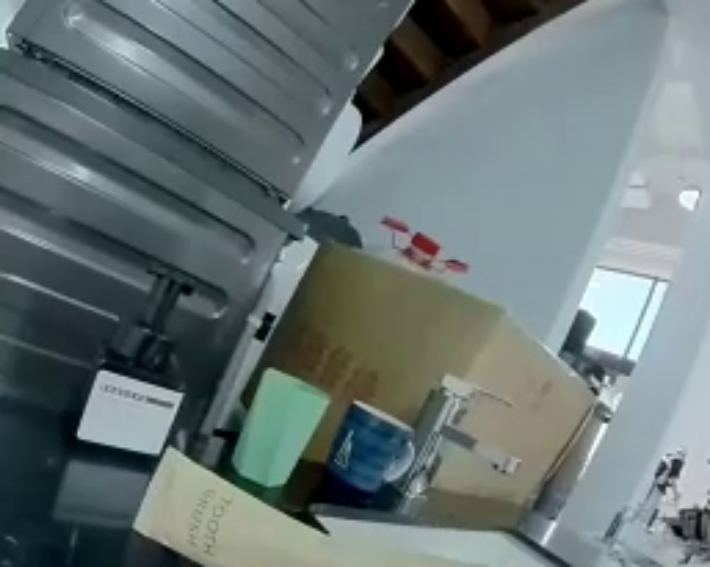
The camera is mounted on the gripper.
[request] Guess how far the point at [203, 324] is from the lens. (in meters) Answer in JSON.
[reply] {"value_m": 0.61}
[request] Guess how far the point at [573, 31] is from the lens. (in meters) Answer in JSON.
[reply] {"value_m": 1.56}
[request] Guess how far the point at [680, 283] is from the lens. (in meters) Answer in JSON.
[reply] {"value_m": 1.59}
